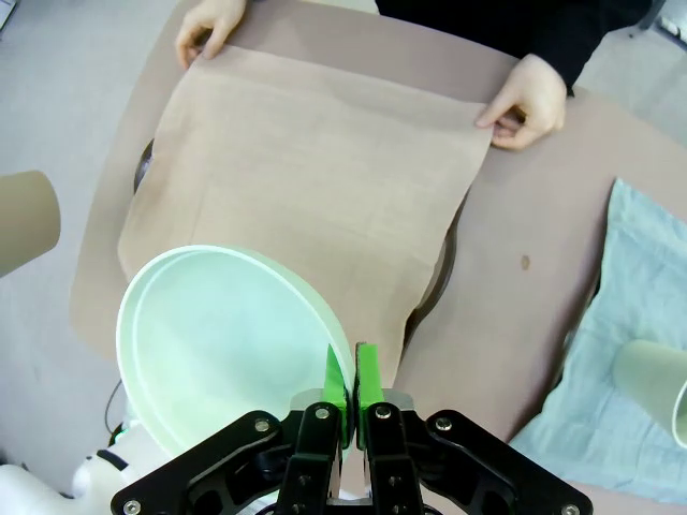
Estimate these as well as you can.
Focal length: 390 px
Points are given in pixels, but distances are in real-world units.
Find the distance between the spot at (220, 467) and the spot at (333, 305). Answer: About 14in
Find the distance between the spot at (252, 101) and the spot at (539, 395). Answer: About 20in
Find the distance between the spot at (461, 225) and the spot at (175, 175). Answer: About 15in
